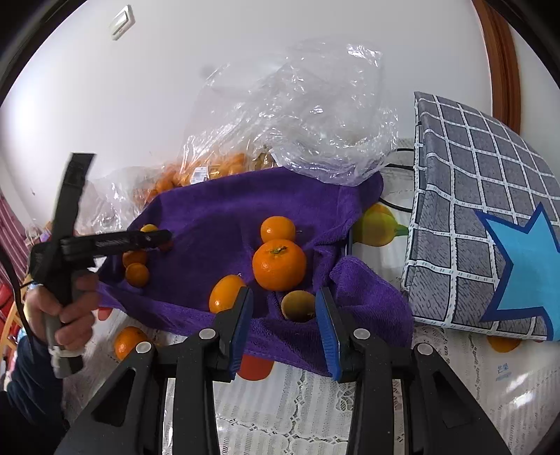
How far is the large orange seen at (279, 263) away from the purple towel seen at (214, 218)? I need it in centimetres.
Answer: Roughly 16.5cm.
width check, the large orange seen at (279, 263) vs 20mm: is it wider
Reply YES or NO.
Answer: YES.
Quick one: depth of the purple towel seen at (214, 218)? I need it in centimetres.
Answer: Roughly 28.5cm.
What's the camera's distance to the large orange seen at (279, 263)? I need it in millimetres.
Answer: Roughly 156mm.
